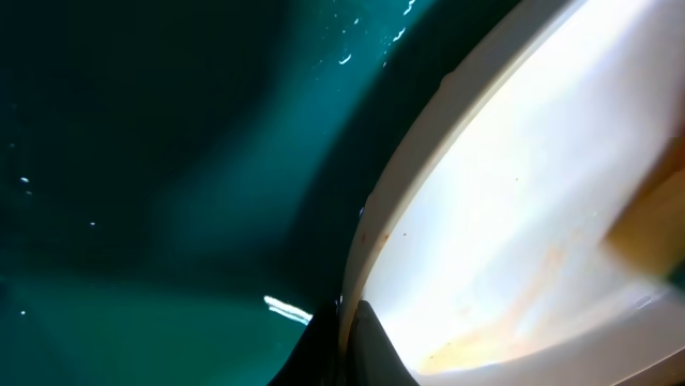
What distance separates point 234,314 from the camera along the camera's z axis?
0.094 meters

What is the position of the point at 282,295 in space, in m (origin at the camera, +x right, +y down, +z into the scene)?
(-0.017, 0.027, 0.094)

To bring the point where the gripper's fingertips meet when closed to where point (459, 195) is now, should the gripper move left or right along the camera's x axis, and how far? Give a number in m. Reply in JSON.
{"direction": "right", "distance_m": 0.029}

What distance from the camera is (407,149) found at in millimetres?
75

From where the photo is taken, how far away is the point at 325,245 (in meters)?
0.087

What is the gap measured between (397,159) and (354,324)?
0.125 feet

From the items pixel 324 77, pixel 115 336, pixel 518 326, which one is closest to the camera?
pixel 324 77

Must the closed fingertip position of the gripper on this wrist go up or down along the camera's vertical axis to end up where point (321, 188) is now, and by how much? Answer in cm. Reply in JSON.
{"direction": "up", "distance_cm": 3.5}

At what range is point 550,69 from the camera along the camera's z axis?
0.073m

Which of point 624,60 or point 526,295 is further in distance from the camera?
point 526,295

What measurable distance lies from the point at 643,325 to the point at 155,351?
0.198 m

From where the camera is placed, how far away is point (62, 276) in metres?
0.075

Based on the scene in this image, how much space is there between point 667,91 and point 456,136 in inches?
2.48

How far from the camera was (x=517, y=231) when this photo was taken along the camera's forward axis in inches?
3.89

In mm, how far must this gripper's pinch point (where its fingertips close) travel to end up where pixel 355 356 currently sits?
30

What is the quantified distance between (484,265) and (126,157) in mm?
95

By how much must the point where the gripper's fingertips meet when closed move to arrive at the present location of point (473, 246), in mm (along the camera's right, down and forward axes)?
(37, -19, 1)

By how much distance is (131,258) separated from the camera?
0.254ft

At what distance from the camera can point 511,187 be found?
3.48 inches

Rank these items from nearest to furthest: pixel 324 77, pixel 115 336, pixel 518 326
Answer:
pixel 324 77 < pixel 115 336 < pixel 518 326

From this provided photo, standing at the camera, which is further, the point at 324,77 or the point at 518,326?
the point at 518,326

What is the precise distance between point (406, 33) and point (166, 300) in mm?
83

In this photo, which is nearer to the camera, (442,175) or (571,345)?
(442,175)

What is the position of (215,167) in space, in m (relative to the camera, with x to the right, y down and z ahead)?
(-0.025, -0.005, 0.068)

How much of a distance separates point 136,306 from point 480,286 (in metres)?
0.096

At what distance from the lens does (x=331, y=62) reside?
62mm

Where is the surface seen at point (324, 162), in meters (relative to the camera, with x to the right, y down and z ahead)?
(-0.004, -0.007, 0.074)
